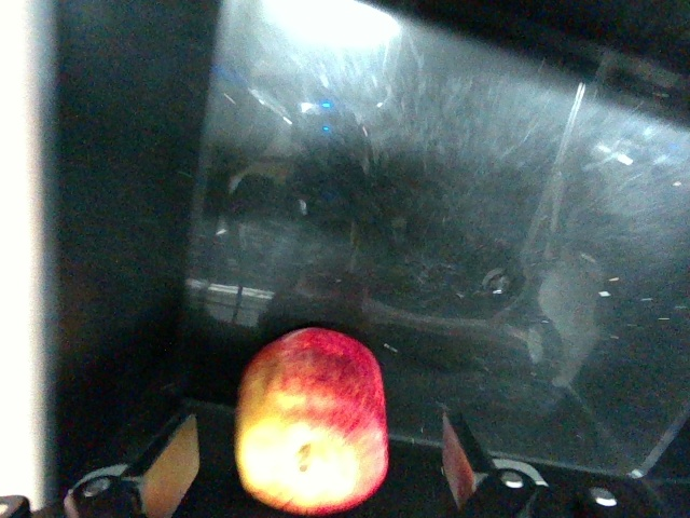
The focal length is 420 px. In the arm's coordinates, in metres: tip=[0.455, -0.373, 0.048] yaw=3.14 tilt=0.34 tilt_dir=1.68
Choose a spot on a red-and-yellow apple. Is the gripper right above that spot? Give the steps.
Red-and-yellow apple: at (313, 421)
Spot straight below the gripper: (322, 406)
Gap right in the picture ≈ -0.004 m
Gap up in the picture ≈ -0.003 m
Picture right, in the arm's axes = (cos(yaw), sin(yaw)) = (cos(3.14), sin(3.14)) = (-1.000, 0.002)
Picture up, in the arm's axes = (-sin(yaw), cos(yaw)) = (-0.002, -1.000)
Move = gap right · picture right + gap up · picture up = -0.004 · (-1.000, 0.002) + (-0.003) · (-0.002, -1.000) = (0.004, 0.003) m
Goal = tip + move = (0.455, -0.373) + (0.004, 0.003) = (0.459, -0.370) m
Length of the move = √(0.004² + 0.003²) = 0.005 m
Lined up (within 0.02 m)? 0.005 < 0.02, so yes
